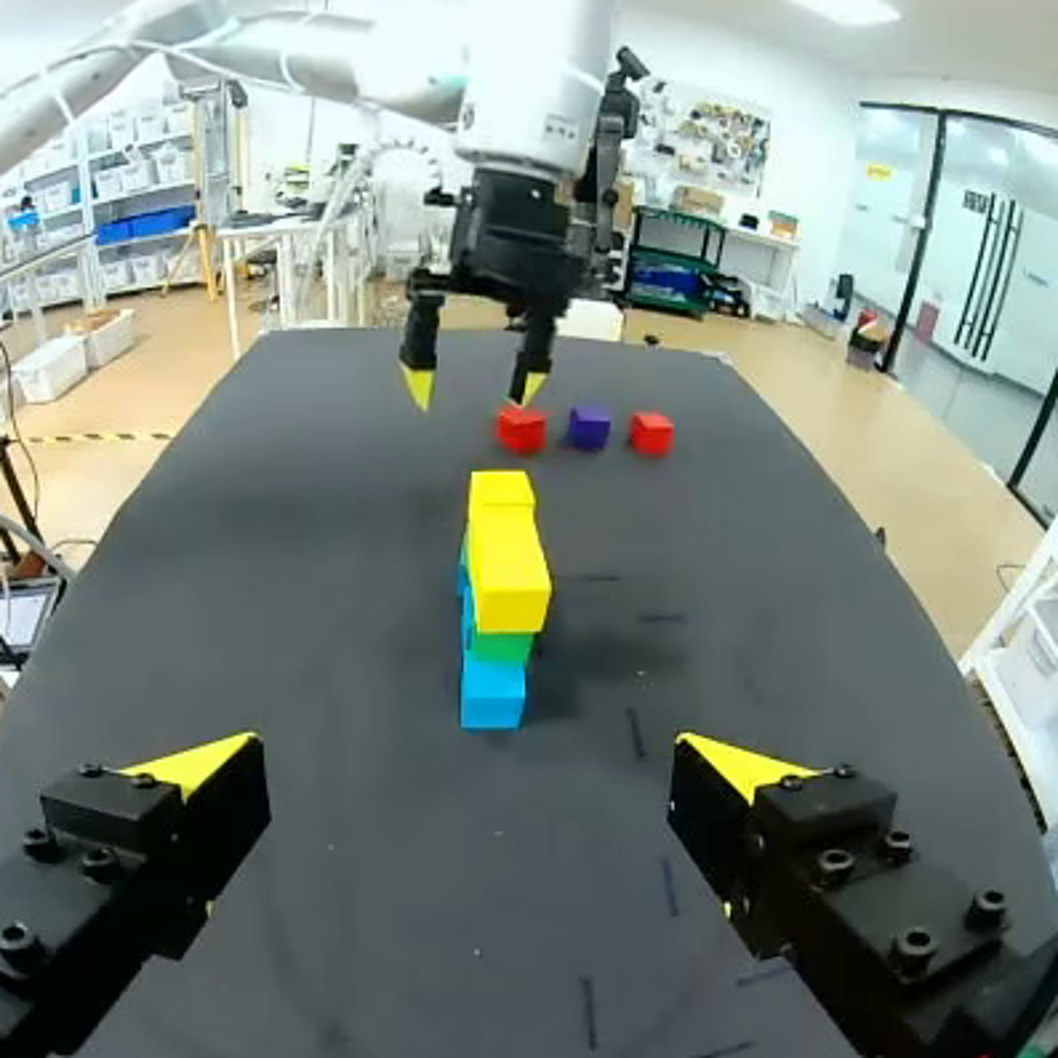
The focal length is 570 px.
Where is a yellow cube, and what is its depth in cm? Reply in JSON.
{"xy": [510, 566], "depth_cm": 25.2}
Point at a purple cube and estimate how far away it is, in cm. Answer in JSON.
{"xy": [587, 430], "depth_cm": 50.9}
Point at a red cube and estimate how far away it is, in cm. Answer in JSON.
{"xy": [651, 430], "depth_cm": 51.0}
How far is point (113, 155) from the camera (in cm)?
278.4
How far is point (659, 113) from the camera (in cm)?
332.6
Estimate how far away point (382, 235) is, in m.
3.786
